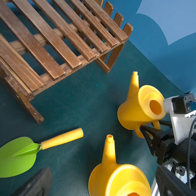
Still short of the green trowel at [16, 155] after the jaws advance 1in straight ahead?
yes
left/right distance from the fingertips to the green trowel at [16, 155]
6.9in left
